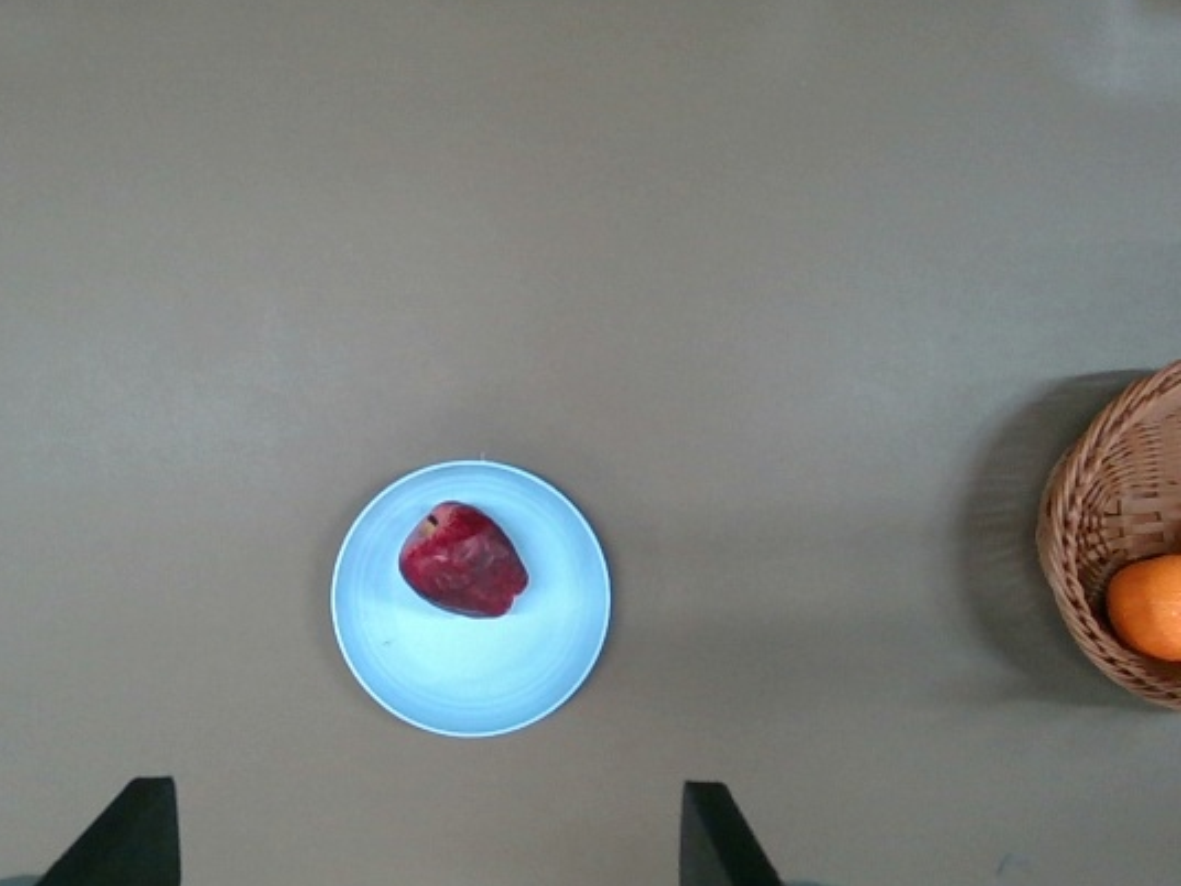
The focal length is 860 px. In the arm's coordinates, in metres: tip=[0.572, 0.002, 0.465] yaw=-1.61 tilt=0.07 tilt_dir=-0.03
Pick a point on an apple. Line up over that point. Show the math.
Apple: at (459, 560)
Going straight down, the gripper lands at: (469, 590)
Offset right in the picture ≈ -0.007 m
Offset up in the picture ≈ 0.021 m
Picture right, in the arm's axes = (cos(yaw), sin(yaw)) = (cos(-1.61), sin(-1.61)) = (-0.039, -0.999)
Picture up, in the arm's axes = (-sin(yaw), cos(yaw)) = (0.999, -0.039)
Move = offset right × picture right + offset up × picture up = -0.007 × (-0.039, -0.999) + 0.021 × (0.999, -0.039) = (0.021, 0.006) m
Target = tip + move = (0.572, 0.002) + (0.021, 0.006) = (0.593, 0.008) m
Distance to move = √(0.021² + 0.006²) = 0.022 m
Lined up already (within 0.02 m)? 0.022 ≥ 0.02, so no
